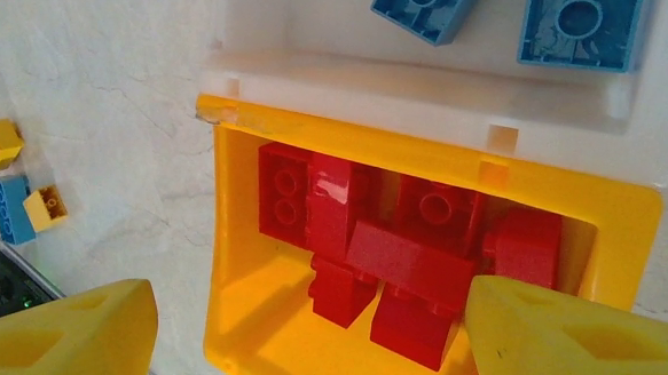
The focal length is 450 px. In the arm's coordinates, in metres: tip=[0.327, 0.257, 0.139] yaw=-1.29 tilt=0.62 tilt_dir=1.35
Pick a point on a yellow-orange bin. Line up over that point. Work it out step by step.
Yellow-orange bin: pixel (222, 233)
Spot straight below the gripper: (444, 182)
Offset right in the image ≈ -0.107 m
Offset up in the image ≈ -0.039 m
Image right, in the arm's axes = (cos(yaw), sin(yaw)) = (cos(-1.29), sin(-1.29)) = (0.277, -0.961)
Image up, in the arm's axes = (-sin(yaw), cos(yaw)) = (0.961, 0.277)
Move = offset right × image right + offset up × image up = -0.107 × (0.277, -0.961) + (-0.039) × (0.961, 0.277) = (-0.067, 0.092) m
Target = tip + move = (0.327, 0.257) + (-0.067, 0.092) = (0.260, 0.349) m
Distance to move = √((-0.067)² + 0.092²) = 0.114 m
Lined up before moving (within 0.02 m)? 0.114 ≥ 0.02, so no
